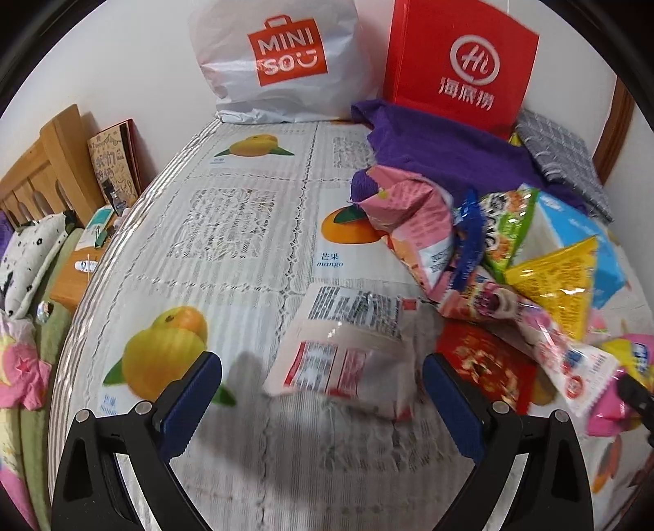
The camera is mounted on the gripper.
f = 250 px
Question: Given the spot at <114, 237> and the pink packet @ <413, 220>, return the one farther from the camera. Format: JSON
Answer: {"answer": "spot at <114, 237>"}

Question: Hey, which is nearer the camera, the fruit-print tablecloth @ <245, 228> or the red packet @ <486, 363>? Format: JSON
Answer: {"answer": "red packet"}

Question: Can you tell if the white packet @ <348, 351> is closer to the camera than the spot at <330, 96>? Format: JSON
Answer: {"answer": true}

Question: Judging by depth only, is the spot at <279, 491> nearer to the viewer than the purple cloth @ <442, 150>? Format: JSON
Answer: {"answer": true}

